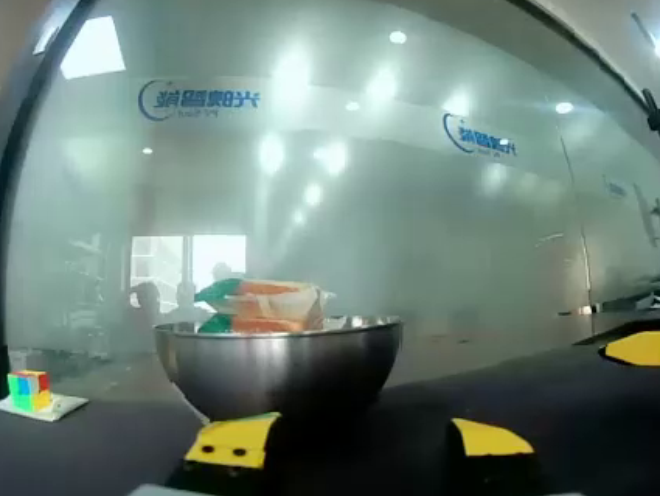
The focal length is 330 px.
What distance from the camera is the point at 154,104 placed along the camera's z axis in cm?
50.5

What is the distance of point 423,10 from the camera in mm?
787

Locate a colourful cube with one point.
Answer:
(28, 386)

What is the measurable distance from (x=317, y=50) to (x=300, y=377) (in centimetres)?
66.3

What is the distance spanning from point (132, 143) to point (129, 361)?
362 mm

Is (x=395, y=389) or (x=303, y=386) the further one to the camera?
(x=395, y=389)

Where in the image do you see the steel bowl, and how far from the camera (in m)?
(278, 364), 0.226 m

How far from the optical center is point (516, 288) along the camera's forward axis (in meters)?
0.670

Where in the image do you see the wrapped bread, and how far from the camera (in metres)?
[261, 305], 0.291 metres

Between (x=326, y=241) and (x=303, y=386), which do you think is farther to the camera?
(x=326, y=241)

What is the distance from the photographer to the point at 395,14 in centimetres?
73.8

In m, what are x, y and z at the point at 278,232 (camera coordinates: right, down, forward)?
(-0.083, -0.026, 0.531)

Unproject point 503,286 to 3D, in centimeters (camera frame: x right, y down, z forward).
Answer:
(38.8, 8.0, 65.8)

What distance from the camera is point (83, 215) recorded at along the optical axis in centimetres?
43.7

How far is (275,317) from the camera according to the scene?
0.953 feet

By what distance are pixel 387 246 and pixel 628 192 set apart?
1.360m

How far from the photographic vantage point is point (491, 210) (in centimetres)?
68.4

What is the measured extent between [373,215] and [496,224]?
31.3 cm

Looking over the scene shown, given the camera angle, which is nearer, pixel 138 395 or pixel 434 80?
pixel 138 395

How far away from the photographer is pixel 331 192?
0.572m
